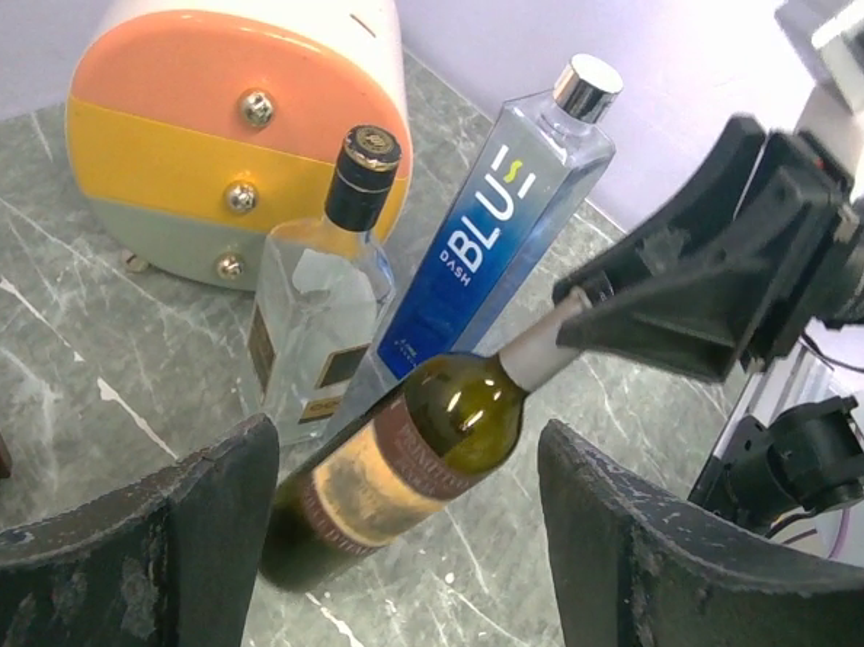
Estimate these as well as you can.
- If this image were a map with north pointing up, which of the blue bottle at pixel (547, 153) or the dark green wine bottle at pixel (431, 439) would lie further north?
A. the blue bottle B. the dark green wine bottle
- A. the blue bottle
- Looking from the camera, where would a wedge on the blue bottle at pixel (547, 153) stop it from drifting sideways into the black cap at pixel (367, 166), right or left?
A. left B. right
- A. left
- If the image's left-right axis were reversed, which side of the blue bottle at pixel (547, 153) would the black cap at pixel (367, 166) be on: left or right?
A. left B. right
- B. right
